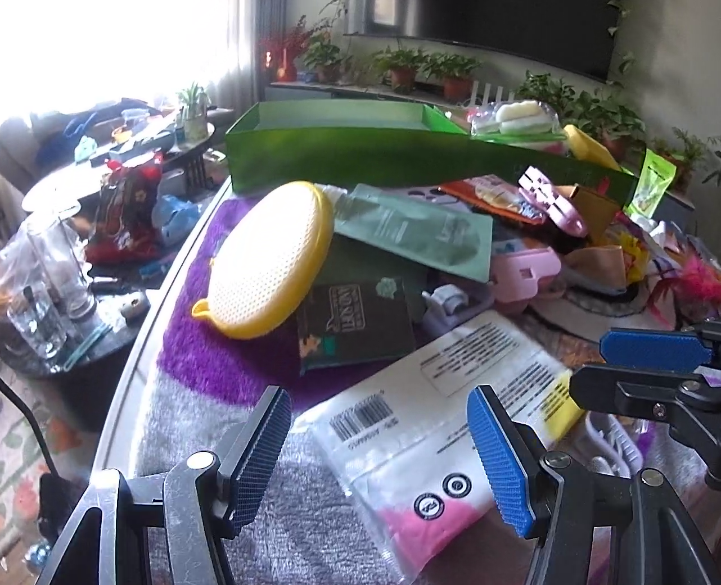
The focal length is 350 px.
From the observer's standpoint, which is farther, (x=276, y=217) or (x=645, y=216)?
(x=645, y=216)

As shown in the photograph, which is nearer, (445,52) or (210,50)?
(445,52)

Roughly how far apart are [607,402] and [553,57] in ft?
5.95

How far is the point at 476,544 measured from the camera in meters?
0.12

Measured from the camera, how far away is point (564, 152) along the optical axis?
13.98 inches

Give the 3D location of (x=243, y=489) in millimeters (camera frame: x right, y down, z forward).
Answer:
(-28, 46, 69)

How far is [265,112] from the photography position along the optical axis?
0.48 metres

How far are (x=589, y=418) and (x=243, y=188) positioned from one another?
0.38m

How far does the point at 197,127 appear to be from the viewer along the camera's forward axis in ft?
3.04

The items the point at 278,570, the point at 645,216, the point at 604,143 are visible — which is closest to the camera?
the point at 278,570

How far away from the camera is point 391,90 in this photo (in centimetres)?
173.5

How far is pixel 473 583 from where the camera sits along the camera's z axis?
0.10m

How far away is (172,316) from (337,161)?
235 mm

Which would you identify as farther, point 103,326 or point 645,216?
point 645,216

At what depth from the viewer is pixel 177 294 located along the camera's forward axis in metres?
0.24

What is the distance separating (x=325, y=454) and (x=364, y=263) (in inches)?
4.47

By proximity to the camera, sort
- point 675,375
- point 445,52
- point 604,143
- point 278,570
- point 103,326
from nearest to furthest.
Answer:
point 675,375, point 278,570, point 103,326, point 604,143, point 445,52

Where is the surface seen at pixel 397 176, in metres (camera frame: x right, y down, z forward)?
(0.041, -0.131, 0.375)

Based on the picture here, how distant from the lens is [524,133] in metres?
0.36

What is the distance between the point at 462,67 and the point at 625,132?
84.8cm

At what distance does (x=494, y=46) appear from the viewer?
4.458ft

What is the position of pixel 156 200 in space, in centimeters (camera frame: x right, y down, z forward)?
(-40.9, -18.5, 59.2)

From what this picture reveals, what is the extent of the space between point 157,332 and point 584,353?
295 millimetres
